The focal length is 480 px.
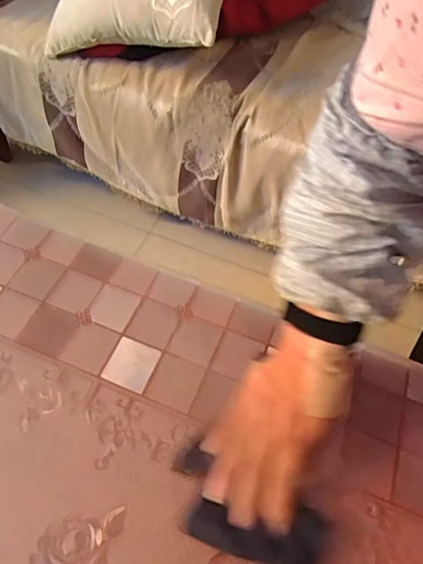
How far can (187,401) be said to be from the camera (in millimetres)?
498

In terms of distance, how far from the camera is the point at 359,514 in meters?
0.455

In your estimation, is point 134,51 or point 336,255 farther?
point 134,51

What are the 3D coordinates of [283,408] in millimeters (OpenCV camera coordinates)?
(66, 113, 449)

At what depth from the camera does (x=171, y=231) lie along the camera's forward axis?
3.985 feet

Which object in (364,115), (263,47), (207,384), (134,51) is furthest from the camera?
(263,47)

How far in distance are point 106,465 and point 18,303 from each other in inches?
8.20

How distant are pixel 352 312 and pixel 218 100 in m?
0.651

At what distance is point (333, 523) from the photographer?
447 millimetres

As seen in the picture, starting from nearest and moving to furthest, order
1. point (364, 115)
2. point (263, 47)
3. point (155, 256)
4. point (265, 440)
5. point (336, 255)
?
point (364, 115) → point (336, 255) → point (265, 440) → point (263, 47) → point (155, 256)

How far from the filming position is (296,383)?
44.9cm

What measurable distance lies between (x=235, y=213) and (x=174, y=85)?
1.016ft

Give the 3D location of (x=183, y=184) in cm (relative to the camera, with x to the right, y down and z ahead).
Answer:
(-6.2, -21.8, 105.4)

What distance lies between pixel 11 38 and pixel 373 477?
1.051 meters

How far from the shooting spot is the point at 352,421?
491mm

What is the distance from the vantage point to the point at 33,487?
450mm

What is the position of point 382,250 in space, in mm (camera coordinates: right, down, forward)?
(140, -26, 395)

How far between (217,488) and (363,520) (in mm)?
134

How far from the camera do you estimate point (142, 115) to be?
960mm

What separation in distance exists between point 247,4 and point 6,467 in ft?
3.220

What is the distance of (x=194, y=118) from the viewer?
939 mm

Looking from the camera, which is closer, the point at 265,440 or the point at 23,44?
the point at 265,440

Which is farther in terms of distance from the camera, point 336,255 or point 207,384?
point 207,384
